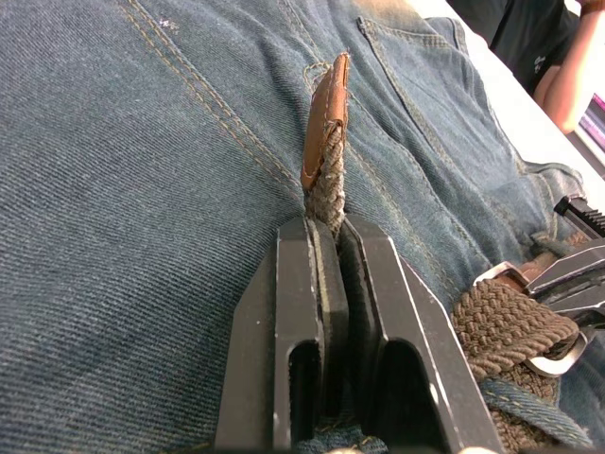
> Give me the range from the camera to the spot at pixel (370, 59). Answer in m. Leave out the unit.
0.249
> Looking at this photo, would you say the spot at pixel (527, 146) is nearer to the camera than the spot at pixel (43, 162)?
nope
> Is the spot at pixel (331, 204) nearer the camera than the spot at pixel (460, 78), or is it the reverse?
spot at pixel (331, 204)
> The spot at pixel (19, 61) and the spot at pixel (129, 319): which one is nearer to the camera?
spot at pixel (129, 319)
